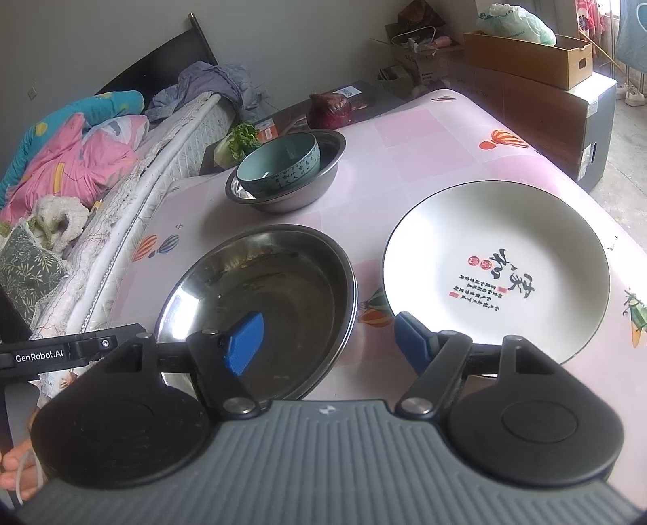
Operator: Let me know the depth of the steel basin located at (307, 182).
[1] 6.1 inches [2] 60.1 inches [3] 28.0 inches [4] 13.0 inches
Robot: [4]
Operator: If I'm looking through this camera, how far away is point (219, 115)?
[1] 54.6 inches [2] 35.0 inches
Robot: [1]
Operator: Range to the white plate located at (497, 266)?
[1] 13.7 inches [2] 9.0 inches [3] 31.7 inches [4] 20.8 inches
Robot: [2]
Operator: Which has the larger depth value, point (188, 124) or point (440, 87)?
[1] point (188, 124) [2] point (440, 87)
Robot: [2]
Operator: Depth of point (314, 335) from the viewer?
[1] 9.6 inches [2] 5.6 inches [3] 16.3 inches [4] 27.7 inches
Robot: [1]
